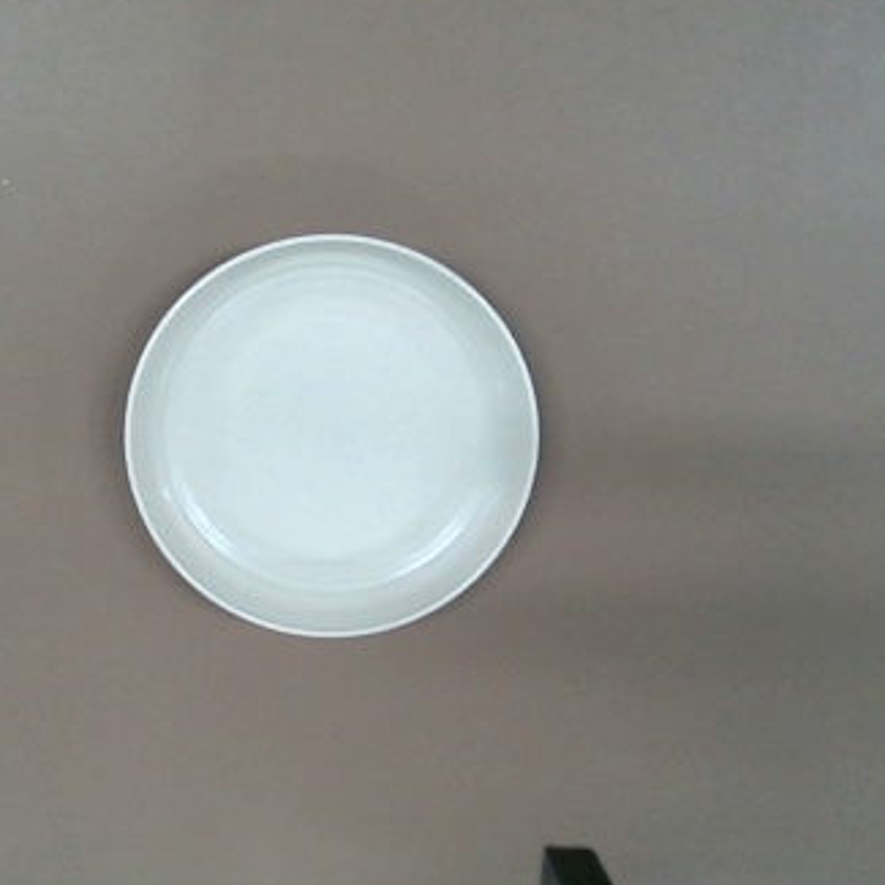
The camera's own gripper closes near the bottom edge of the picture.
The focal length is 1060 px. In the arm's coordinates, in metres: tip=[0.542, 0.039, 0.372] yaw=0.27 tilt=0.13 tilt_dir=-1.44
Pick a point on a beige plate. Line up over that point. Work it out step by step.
Beige plate: pixel (336, 437)
Spot straight below the gripper: (292, 425)
Offset right in the picture ≈ 0.022 m
Offset up in the picture ≈ -0.006 m
Picture right, in the arm's axes = (cos(yaw), sin(yaw)) = (cos(0.27), sin(0.27)) = (0.964, 0.267)
Picture up, in the arm's axes = (-sin(yaw), cos(yaw)) = (-0.267, 0.964)
Move = offset right * picture right + offset up * picture up = 0.022 * (0.964, 0.267) + (-0.006) * (-0.267, 0.964) = (0.023, 0.000) m
Target = tip + move = (0.542, 0.039) + (0.023, 0.000) = (0.565, 0.039) m
Distance to move = sqrt(0.023^2 + 0.000^2) = 0.023 m
Lined up to begin with (within 0.02 m)? 0.023 >= 0.02, so no
